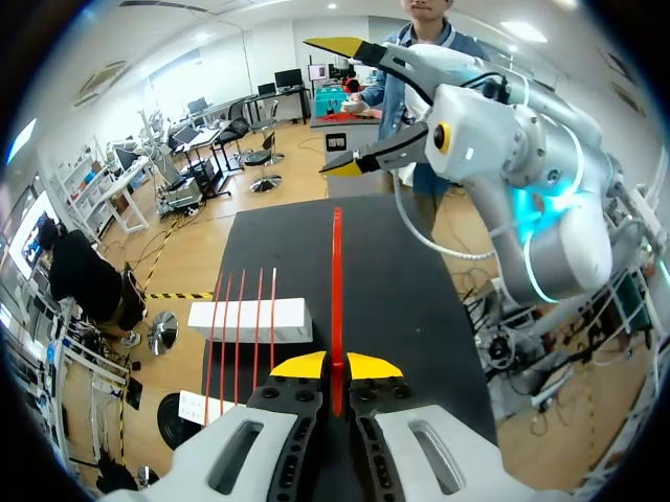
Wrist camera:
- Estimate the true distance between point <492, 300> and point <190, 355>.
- 195 centimetres
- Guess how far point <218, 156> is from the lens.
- 306 centimetres
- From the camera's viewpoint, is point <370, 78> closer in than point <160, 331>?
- No
